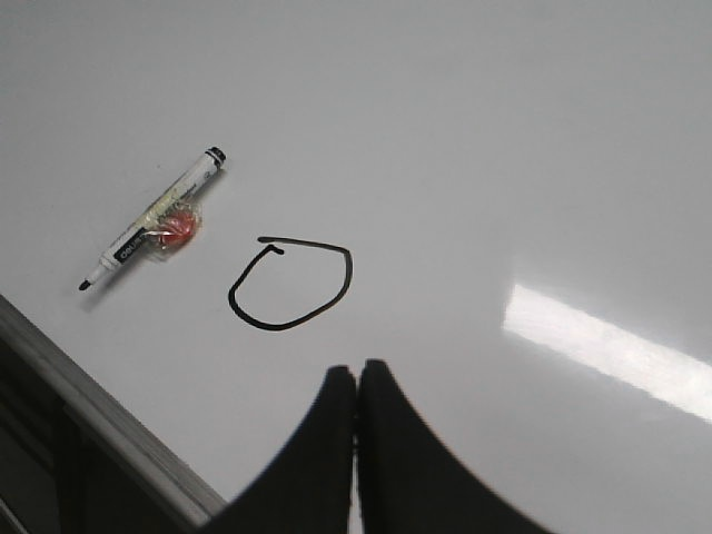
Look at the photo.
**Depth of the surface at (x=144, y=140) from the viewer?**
Approximately 18.2in

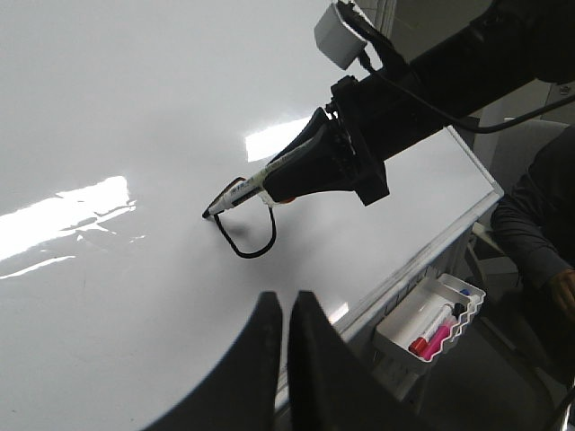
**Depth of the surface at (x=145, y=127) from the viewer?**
Approximately 15.0in

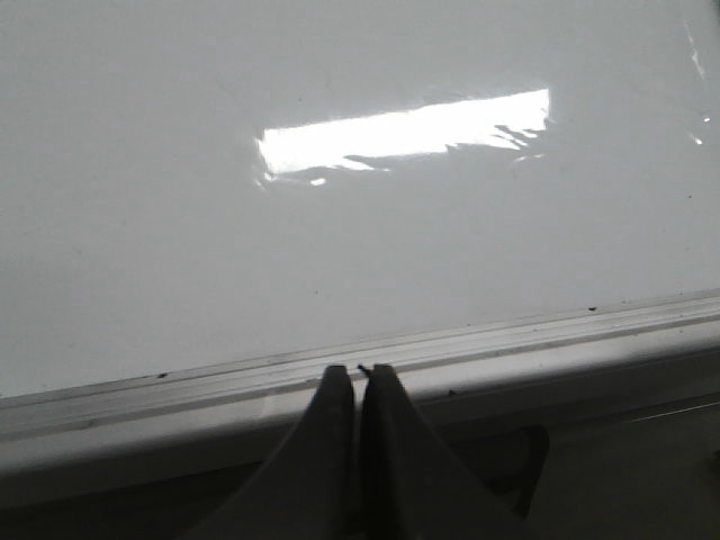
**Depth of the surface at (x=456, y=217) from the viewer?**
Approximately 7.7in

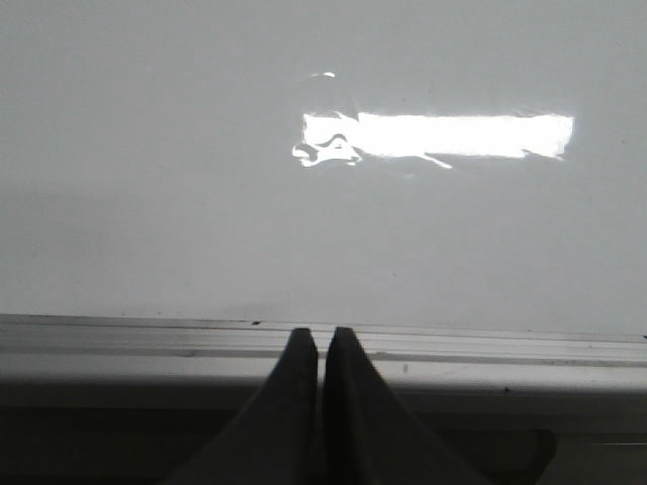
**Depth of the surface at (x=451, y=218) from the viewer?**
Approximately 7.2in

